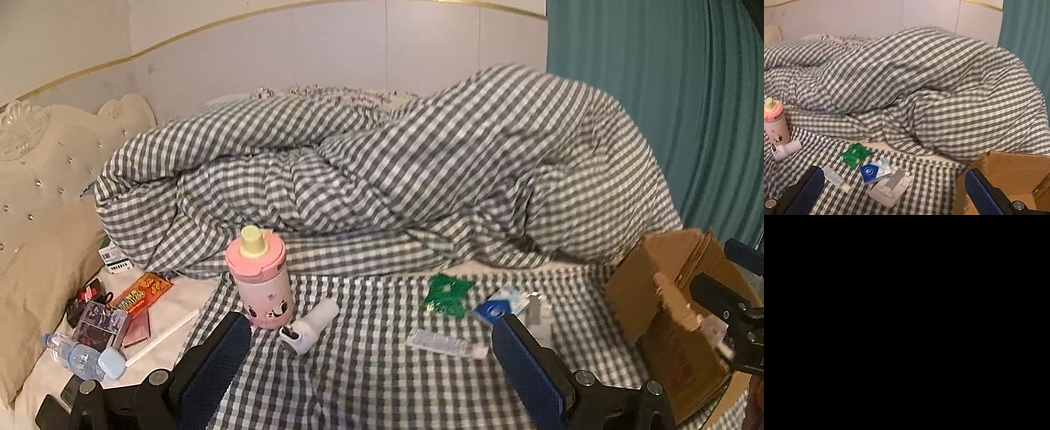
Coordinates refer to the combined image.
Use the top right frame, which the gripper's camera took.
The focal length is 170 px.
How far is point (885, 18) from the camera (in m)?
1.09
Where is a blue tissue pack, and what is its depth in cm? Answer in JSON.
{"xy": [875, 171], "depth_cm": 39.2}
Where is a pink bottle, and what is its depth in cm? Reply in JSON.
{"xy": [773, 124], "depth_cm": 40.6}
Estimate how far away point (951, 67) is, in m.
0.38
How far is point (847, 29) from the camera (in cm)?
118.1
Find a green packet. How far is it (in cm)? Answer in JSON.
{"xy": [854, 153], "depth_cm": 45.3}
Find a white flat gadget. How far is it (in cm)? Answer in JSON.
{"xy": [891, 189], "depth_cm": 36.6}
